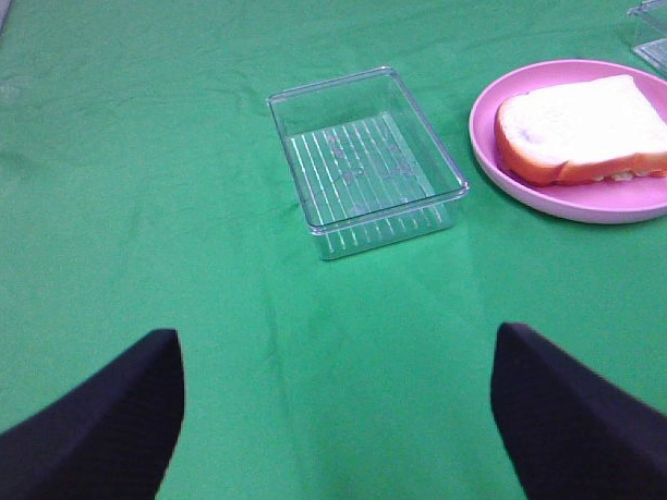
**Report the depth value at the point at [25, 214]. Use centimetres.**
51.9 cm

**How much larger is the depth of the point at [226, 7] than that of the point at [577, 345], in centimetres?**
35.7 cm

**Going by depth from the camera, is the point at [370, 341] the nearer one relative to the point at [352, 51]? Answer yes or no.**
yes

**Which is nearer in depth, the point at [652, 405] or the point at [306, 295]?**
the point at [652, 405]

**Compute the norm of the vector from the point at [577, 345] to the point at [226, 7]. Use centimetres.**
63.2 cm

